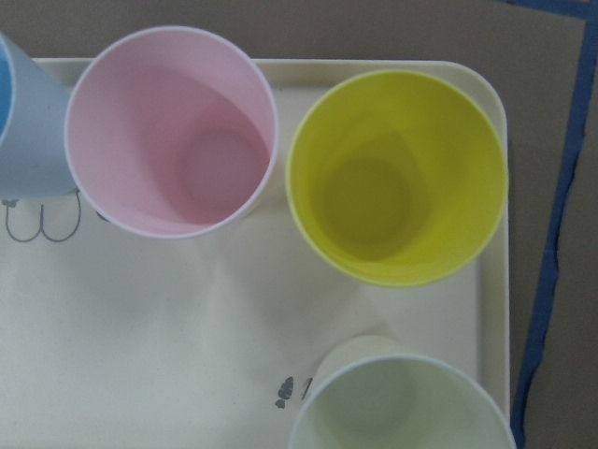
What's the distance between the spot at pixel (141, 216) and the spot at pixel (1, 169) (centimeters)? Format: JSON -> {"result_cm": 5.4}
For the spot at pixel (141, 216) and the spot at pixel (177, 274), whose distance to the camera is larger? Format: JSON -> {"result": "spot at pixel (177, 274)"}
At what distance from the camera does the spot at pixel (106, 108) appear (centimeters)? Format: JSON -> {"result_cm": 16.8}
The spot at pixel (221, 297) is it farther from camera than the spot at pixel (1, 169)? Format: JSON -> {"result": true}
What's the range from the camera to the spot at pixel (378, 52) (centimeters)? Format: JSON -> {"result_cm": 23.8}
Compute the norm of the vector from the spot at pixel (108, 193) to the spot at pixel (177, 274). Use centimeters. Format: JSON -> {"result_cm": 7.9}
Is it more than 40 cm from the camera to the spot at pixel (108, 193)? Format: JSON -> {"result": false}
